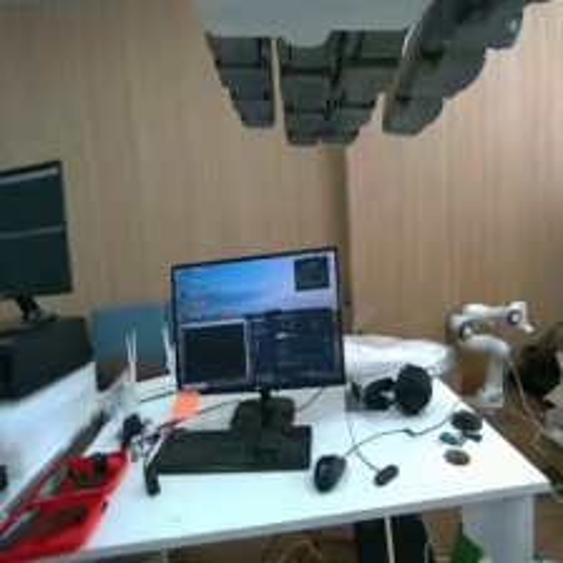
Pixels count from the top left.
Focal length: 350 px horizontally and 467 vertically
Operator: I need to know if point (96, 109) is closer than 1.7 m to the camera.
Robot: no
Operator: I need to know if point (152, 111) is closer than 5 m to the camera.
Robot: yes
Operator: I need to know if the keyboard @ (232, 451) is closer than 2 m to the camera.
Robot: yes
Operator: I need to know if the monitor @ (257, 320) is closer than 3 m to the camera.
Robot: yes
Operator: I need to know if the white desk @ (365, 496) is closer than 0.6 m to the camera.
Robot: no
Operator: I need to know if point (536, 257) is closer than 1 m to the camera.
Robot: no
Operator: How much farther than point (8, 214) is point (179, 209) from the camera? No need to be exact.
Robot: 1.6 m
